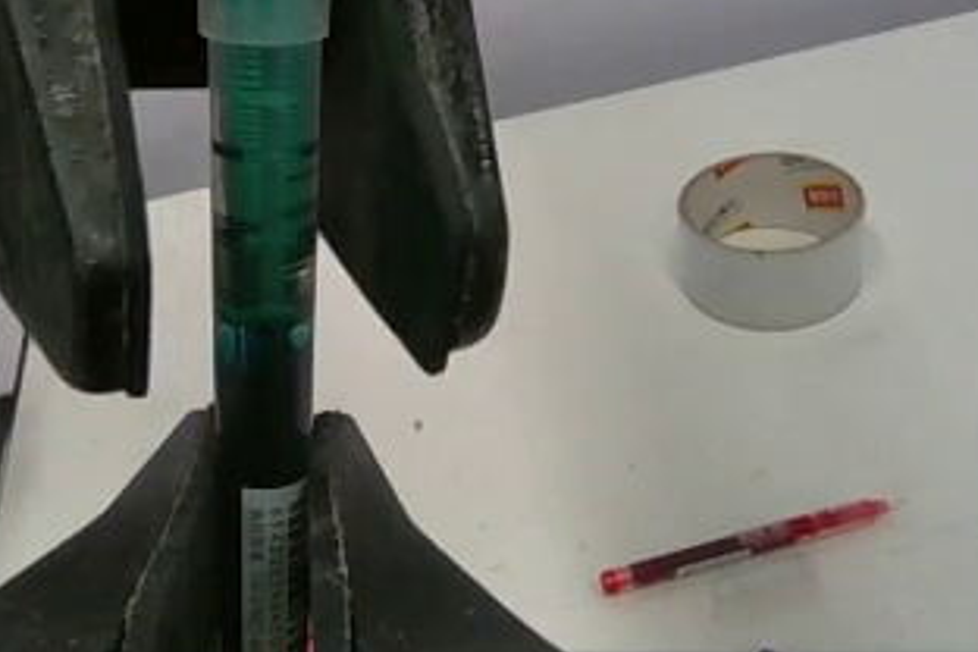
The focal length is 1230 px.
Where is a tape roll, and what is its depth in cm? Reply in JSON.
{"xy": [772, 224], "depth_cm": 61.8}
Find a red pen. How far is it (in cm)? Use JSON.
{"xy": [835, 521], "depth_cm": 47.8}
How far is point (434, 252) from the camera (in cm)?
10.0
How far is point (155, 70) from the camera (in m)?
0.16
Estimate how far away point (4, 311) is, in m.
0.72
